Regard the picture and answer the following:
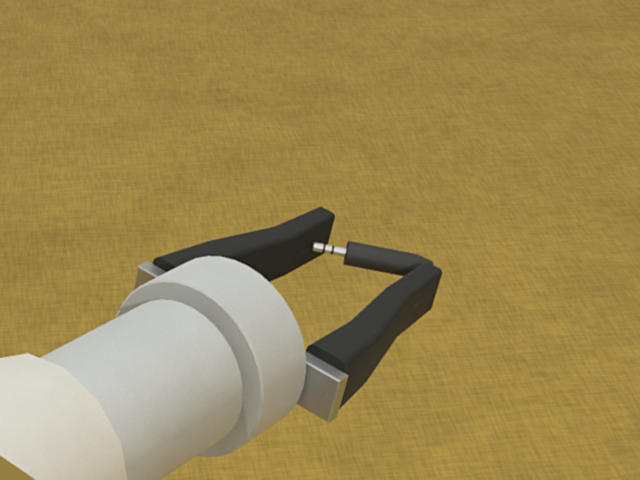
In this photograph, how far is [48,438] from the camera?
1.501ft

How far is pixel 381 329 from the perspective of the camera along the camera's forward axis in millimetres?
581

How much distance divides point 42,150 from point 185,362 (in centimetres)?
74.0

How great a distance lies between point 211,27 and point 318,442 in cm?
65.6

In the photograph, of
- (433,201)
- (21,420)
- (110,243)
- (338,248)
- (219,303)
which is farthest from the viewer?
(433,201)

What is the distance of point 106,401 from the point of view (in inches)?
19.11

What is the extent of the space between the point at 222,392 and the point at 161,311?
3.4cm

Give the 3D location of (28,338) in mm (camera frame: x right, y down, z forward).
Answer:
(-179, 60, 988)

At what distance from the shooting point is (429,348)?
3.260ft

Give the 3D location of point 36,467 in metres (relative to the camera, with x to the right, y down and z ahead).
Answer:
(-0.079, 0.064, 0.451)

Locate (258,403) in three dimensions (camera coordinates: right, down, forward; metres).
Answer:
(-0.020, 0.054, 0.536)

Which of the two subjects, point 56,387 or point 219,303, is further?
point 219,303

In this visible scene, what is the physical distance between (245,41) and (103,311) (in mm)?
485

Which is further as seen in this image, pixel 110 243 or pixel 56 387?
pixel 110 243

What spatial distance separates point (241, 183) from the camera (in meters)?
1.189

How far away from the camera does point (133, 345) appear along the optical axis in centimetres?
50.9

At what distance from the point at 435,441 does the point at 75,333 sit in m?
0.240

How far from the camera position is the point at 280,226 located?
63.3cm

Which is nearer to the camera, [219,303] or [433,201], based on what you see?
[219,303]

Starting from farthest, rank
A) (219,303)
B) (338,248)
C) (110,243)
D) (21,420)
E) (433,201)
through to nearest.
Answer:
(433,201), (110,243), (338,248), (219,303), (21,420)

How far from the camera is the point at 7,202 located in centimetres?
114.9

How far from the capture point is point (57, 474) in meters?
0.455

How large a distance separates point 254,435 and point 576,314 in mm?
525
